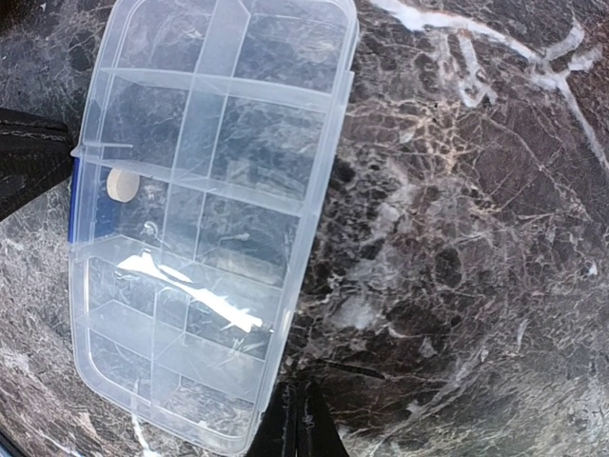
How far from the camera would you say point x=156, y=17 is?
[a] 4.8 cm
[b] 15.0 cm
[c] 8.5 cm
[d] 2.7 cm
[c] 8.5 cm

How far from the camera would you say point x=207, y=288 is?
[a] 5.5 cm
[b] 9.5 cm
[b] 9.5 cm

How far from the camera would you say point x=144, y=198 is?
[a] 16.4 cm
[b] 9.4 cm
[b] 9.4 cm

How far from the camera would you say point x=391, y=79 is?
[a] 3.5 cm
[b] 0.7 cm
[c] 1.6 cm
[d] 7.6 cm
[d] 7.6 cm

